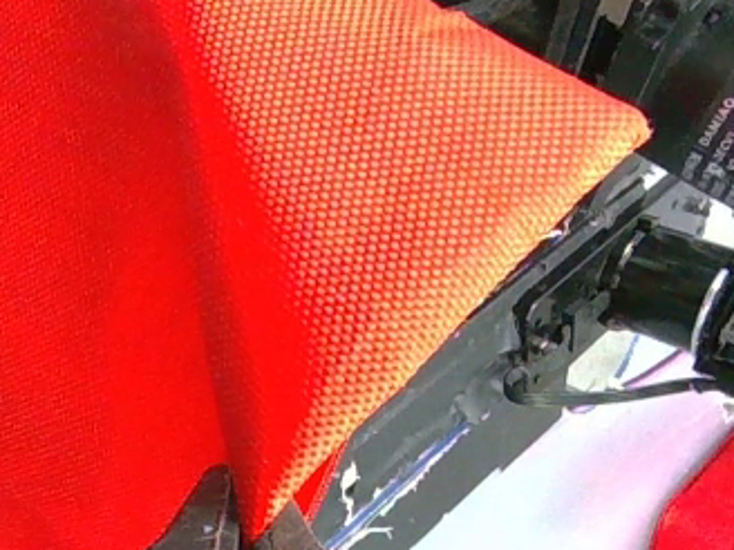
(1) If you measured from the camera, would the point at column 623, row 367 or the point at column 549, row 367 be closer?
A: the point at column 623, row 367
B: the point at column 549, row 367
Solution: B
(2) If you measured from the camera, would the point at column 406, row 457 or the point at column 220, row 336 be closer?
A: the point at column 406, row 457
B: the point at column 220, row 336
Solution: B
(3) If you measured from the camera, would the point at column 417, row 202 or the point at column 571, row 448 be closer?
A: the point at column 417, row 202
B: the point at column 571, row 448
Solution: A
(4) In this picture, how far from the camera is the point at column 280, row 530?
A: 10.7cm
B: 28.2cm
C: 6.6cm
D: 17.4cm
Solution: A
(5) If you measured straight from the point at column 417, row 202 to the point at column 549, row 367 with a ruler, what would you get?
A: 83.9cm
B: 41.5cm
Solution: B
